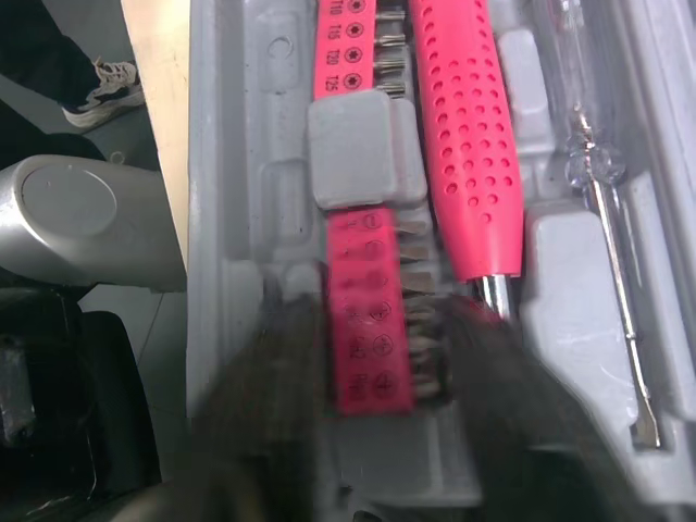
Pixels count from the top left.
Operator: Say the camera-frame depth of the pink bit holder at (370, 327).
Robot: 91 mm
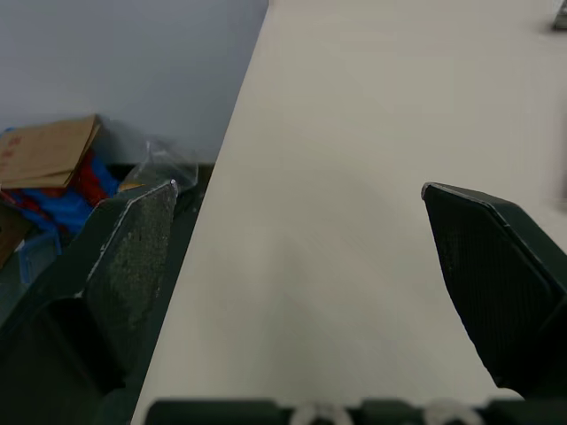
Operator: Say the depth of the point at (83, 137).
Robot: 907 mm
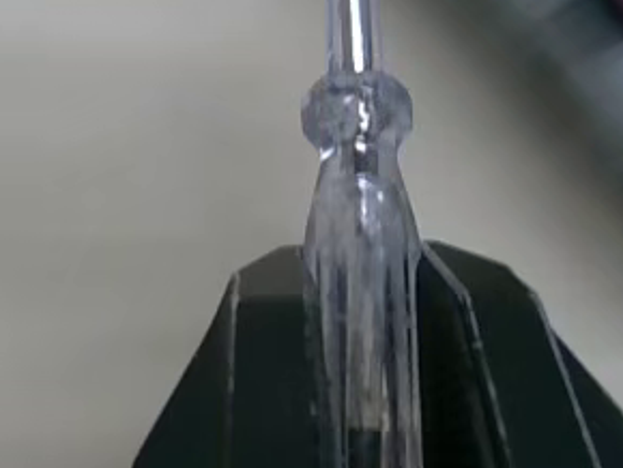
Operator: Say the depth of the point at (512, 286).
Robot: 79 mm
